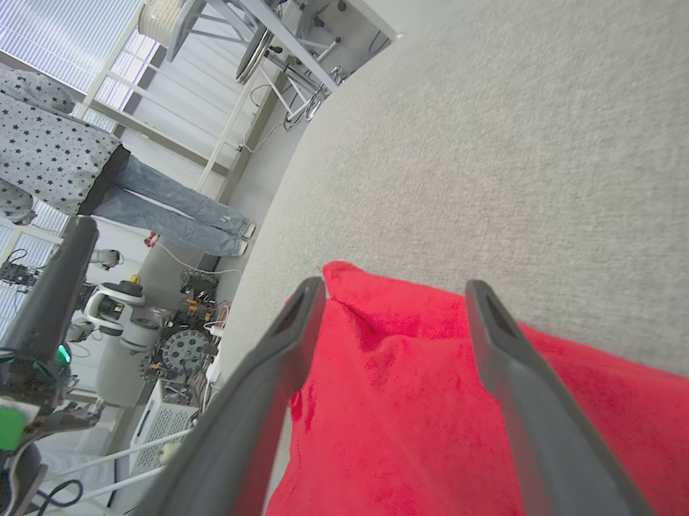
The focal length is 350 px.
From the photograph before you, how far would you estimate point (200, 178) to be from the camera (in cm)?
332.2

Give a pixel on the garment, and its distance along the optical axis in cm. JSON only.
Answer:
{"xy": [412, 400], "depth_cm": 15.3}

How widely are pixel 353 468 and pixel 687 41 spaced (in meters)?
0.238

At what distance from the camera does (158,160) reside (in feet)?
10.435

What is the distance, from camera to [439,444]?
0.452 ft

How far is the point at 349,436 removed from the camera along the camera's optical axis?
17.9cm

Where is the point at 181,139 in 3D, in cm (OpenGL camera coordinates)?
(-143.4, 105.0, -323.1)

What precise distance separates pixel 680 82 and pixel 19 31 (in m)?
3.860

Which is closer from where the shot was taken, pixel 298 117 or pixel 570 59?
pixel 570 59

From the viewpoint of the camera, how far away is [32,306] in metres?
0.207

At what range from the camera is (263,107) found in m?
3.344

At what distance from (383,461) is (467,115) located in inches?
8.22

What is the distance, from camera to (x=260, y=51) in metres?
1.360

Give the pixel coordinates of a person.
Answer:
[31,150]

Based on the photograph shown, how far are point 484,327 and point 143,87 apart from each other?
3701 mm

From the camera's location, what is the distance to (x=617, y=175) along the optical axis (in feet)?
0.425

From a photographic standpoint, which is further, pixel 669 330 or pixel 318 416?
pixel 318 416

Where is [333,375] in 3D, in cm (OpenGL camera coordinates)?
(-0.6, -6.8, -20.4)

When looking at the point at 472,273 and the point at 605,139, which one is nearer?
the point at 605,139
